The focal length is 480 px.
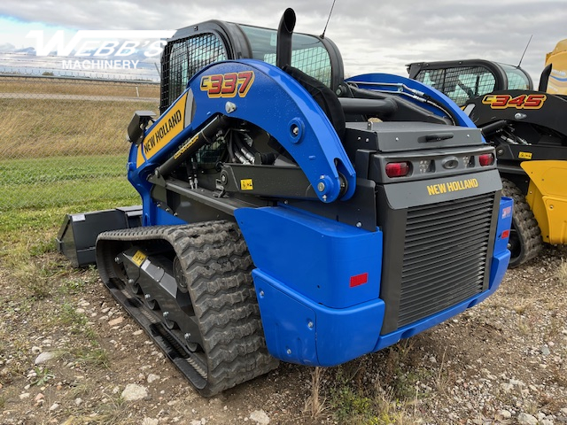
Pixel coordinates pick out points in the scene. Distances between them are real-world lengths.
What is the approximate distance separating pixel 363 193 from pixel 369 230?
0.55 ft

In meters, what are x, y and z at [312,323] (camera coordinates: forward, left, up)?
(2.17, -0.13, -0.50)

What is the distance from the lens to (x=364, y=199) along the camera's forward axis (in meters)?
2.15

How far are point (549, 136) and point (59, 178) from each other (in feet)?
26.5

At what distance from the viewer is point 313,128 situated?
214cm

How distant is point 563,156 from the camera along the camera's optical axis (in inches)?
176

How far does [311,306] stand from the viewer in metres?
2.15

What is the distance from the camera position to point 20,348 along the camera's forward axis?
3129mm

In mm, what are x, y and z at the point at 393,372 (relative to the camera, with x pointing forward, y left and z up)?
(2918, -668, -969)

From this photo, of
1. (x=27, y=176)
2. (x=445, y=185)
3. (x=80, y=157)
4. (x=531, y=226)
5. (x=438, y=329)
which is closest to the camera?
(x=445, y=185)

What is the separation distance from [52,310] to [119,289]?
0.51 m

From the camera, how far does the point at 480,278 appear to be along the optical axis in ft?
8.97

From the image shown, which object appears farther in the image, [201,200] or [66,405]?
[201,200]

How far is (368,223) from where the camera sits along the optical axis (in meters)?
2.15

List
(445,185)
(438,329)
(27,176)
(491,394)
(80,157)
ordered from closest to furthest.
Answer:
(445,185)
(491,394)
(438,329)
(27,176)
(80,157)

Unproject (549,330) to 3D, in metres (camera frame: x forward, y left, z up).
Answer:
(3.59, -1.98, -0.88)

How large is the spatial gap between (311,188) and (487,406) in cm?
164

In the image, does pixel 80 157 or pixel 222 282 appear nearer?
pixel 222 282

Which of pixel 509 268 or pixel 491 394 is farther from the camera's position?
pixel 509 268

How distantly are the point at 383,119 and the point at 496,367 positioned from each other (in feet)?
5.90

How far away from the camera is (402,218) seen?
2.15 m

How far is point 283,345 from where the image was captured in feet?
7.91

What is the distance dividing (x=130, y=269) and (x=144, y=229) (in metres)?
0.57
